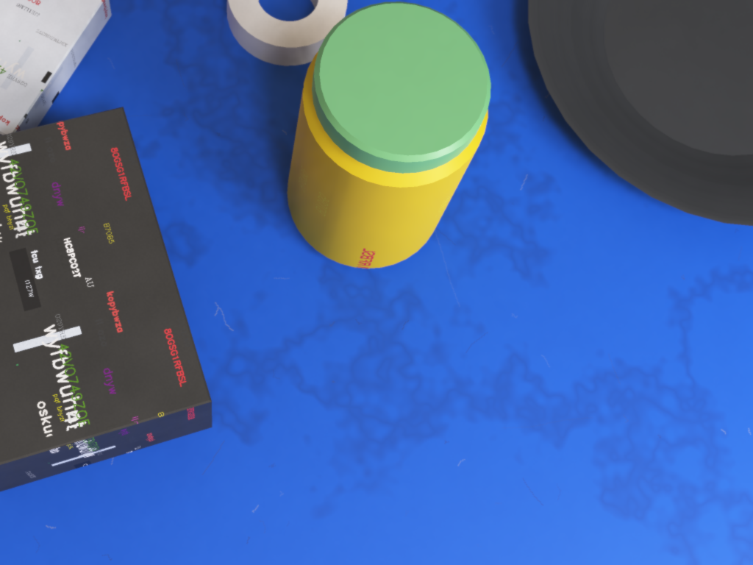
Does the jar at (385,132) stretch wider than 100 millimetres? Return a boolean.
false
